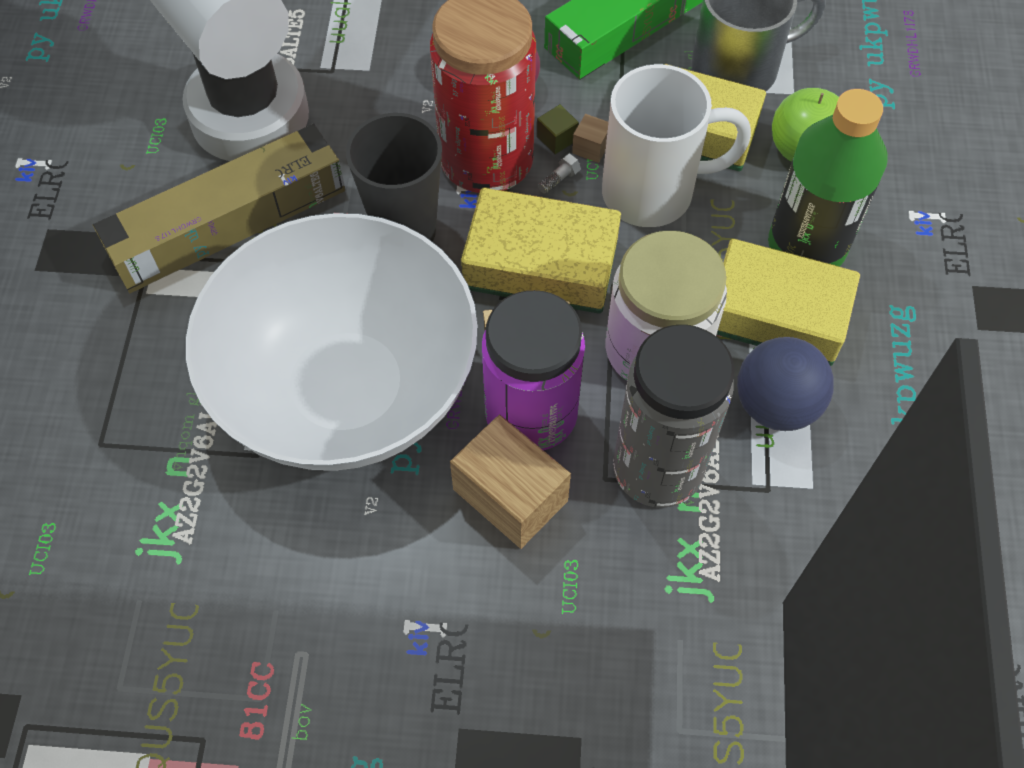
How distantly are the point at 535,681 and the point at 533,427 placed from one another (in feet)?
0.543

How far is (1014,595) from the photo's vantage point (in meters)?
0.784

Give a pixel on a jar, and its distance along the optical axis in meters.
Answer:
(534, 365), 0.732 meters

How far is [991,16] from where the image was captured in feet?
3.376

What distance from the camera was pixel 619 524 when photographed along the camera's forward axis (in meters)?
0.808

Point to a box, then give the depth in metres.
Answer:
[220,207], 0.886 metres

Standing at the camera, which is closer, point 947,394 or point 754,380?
point 947,394

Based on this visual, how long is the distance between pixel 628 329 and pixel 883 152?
0.705ft

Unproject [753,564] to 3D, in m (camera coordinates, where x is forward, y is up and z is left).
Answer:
(0.795, -0.121, -0.163)

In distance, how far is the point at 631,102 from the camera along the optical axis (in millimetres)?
892

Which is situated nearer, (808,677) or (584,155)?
(808,677)

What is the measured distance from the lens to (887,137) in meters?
0.966

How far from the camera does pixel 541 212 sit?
88.4cm

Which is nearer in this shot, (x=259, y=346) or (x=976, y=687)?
(x=976, y=687)

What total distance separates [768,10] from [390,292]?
1.318 feet

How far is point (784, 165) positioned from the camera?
0.953m

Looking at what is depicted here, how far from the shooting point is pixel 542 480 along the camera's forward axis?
2.524 feet

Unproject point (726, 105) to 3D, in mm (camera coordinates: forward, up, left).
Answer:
(932, 220, -169)

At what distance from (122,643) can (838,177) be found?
569 millimetres
